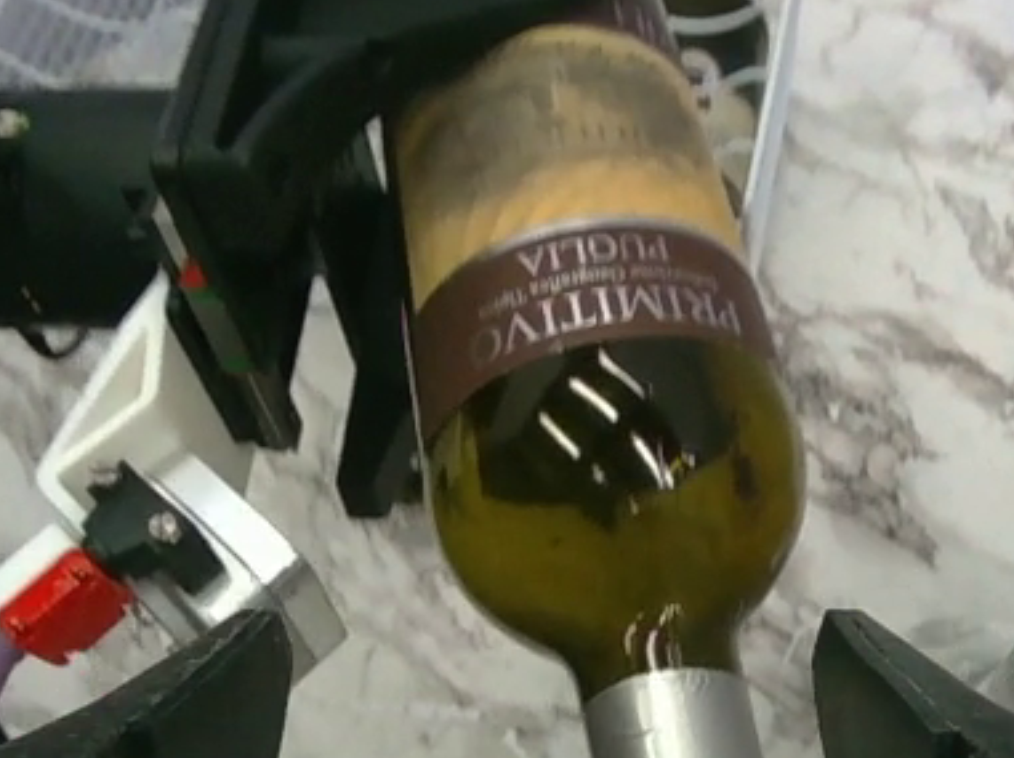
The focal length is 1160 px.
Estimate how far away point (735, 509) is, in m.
0.203
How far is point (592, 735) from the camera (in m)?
0.196
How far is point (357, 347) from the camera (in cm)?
30.6
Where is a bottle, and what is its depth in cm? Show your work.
Position in the image: (610, 437)
Endpoints: (491, 613), (796, 528)
Size in the image = sqrt((796 - 491)**2 + (613 - 528)**2) = 317 px
Physical size ~ 5.8 cm
Distance = focal length * physical size / size in the image = 1160 * 5.8 / 317 = 21.2 cm
